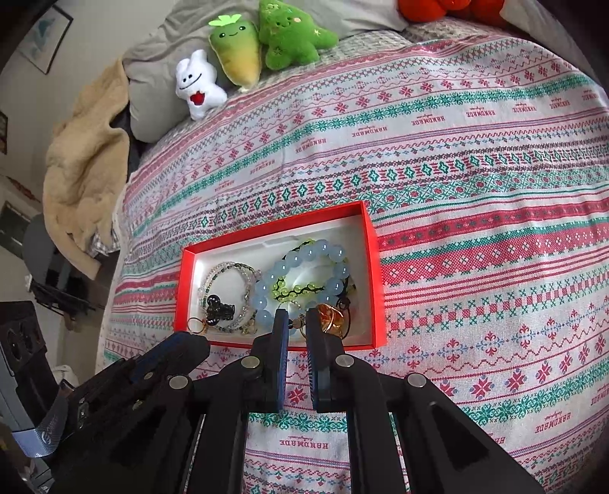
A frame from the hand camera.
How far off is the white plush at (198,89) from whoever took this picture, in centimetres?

about 46.0 centimetres

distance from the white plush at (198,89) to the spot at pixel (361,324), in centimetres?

about 65.5 centimetres

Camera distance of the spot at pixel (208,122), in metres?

about 0.401 metres

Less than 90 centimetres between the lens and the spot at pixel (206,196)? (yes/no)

yes

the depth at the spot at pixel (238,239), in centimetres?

about 21.9 centimetres

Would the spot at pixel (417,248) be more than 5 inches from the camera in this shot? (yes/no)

yes

